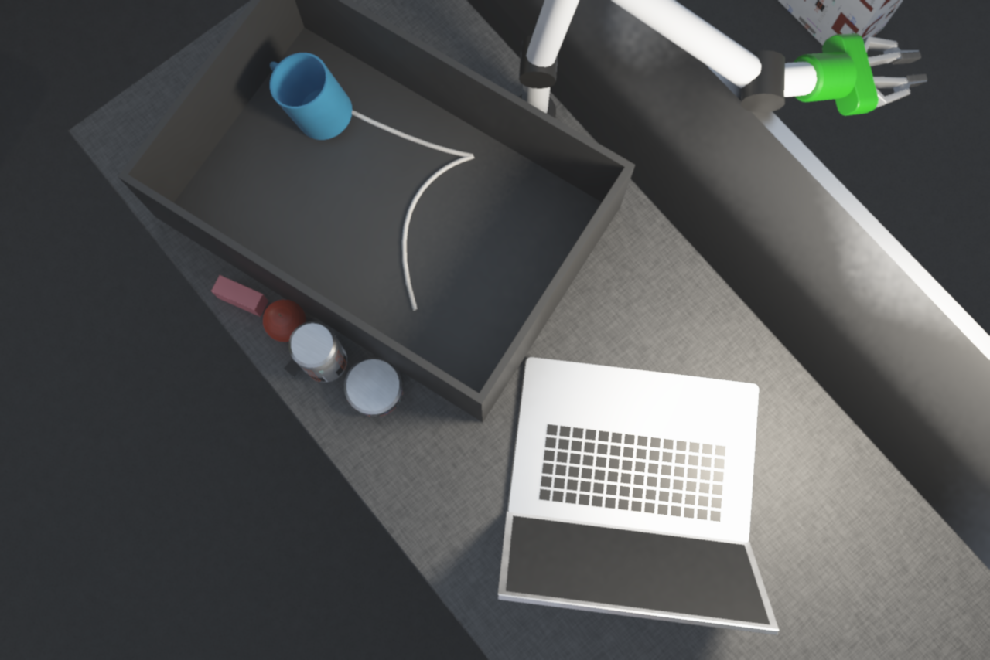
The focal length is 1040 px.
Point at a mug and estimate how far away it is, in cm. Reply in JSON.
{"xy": [303, 88], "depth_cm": 163.0}
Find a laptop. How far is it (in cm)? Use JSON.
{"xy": [634, 496], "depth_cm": 150.4}
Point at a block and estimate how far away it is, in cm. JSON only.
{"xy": [240, 295], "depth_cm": 154.3}
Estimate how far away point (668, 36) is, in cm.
123.9
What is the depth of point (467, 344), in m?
1.565
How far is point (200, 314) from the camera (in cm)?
240.9
